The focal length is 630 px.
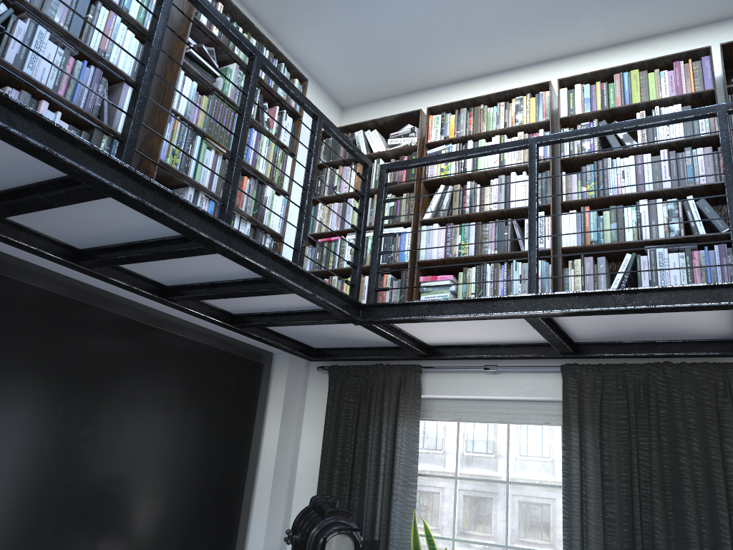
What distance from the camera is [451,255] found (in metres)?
3.96

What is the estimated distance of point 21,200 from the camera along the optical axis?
2.27 metres

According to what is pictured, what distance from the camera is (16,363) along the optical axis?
276 cm

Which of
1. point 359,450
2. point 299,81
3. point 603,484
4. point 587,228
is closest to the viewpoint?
point 603,484

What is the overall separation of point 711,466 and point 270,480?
8.20ft

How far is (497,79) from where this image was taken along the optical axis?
15.1 feet

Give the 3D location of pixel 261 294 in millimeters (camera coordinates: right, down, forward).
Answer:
(-501, 216, 3033)

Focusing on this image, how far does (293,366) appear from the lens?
431cm

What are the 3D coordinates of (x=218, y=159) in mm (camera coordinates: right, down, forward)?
(-801, -488, 3435)

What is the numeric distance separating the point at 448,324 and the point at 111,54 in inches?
84.8

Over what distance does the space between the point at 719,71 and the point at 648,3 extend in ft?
1.94

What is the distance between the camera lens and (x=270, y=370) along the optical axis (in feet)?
14.2

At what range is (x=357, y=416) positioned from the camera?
4.04 metres

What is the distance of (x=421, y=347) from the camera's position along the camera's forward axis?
395cm

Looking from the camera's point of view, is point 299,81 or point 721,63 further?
point 299,81

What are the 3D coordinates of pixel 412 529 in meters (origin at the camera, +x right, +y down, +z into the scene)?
(0.24, 1.48, 3.36)

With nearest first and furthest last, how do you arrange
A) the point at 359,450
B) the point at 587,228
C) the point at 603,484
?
1. the point at 603,484
2. the point at 587,228
3. the point at 359,450

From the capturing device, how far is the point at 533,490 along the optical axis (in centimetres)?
362

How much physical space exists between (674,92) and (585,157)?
1.96 feet

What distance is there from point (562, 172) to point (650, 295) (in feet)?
4.28

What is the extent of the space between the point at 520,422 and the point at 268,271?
197 cm

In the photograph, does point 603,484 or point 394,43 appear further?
point 394,43

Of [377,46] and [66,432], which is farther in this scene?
[377,46]
